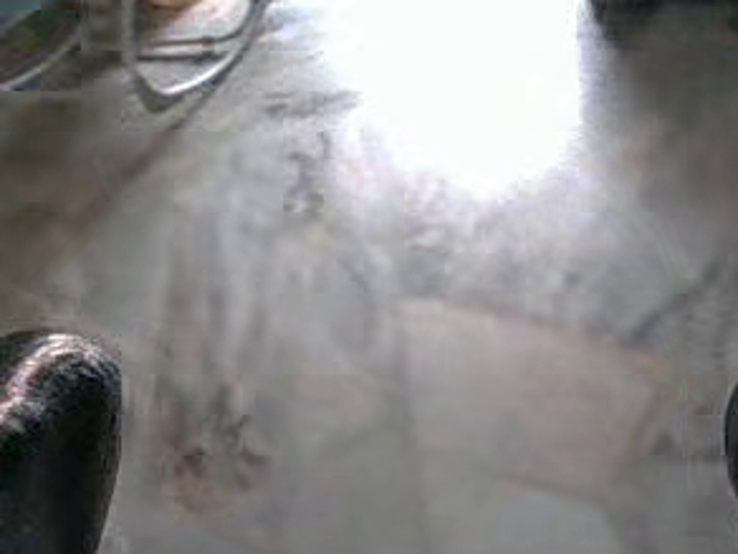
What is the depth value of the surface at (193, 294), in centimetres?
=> 126.3 centimetres
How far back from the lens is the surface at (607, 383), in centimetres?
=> 99.6 centimetres
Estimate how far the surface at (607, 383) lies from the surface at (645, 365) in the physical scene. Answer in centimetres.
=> 4.4 centimetres
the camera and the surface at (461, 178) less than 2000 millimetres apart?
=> Yep
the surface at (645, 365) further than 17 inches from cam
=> Yep
